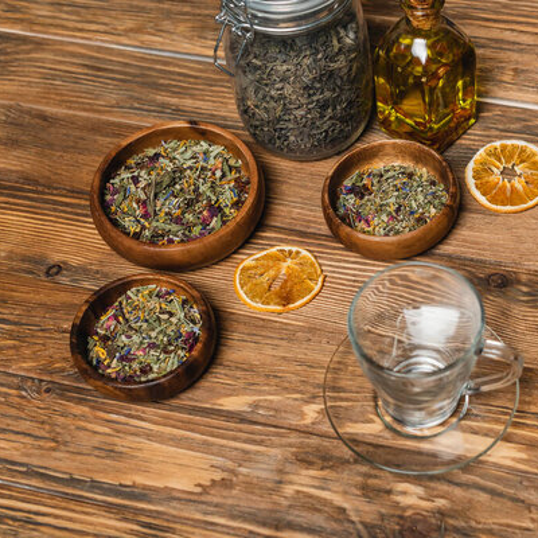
**Question:** distance camera the glass saucer
**Answer:** 86.3 cm.

**Question:** how wide would u say the glass cup at [424, 342] is
**Answer:** 9.2 cm.

**Question:** The glass cup at [424, 342] — depth?
**Answer:** 87.6 cm.

**Question:** Do you know how wide the glass saucer is?
**Answer:** 12.6 cm.

